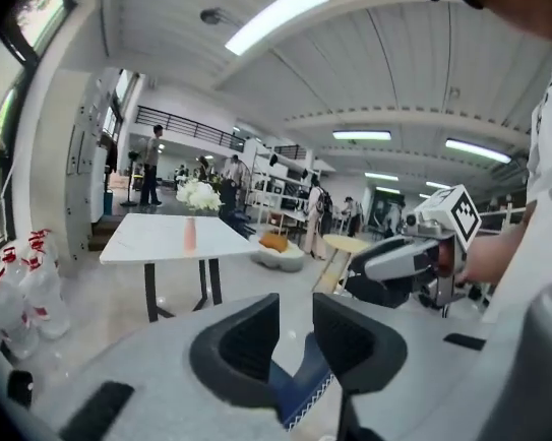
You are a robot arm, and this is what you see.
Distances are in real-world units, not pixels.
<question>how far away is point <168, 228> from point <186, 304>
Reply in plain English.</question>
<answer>Close to 0.77 meters.</answer>
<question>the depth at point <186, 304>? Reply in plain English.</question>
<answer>Roughly 1.17 meters.</answer>
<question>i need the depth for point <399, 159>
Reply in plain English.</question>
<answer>Estimated at 3.24 meters.</answer>
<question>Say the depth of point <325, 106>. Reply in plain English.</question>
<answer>Depth: 2.46 meters.</answer>
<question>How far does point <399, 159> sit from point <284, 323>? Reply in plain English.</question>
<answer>It's about 4.65 meters.</answer>
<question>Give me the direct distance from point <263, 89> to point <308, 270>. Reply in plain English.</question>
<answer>Close to 3.34 meters.</answer>
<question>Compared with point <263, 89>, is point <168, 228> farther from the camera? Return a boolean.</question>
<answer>false</answer>
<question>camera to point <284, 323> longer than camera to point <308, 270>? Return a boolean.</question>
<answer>false</answer>
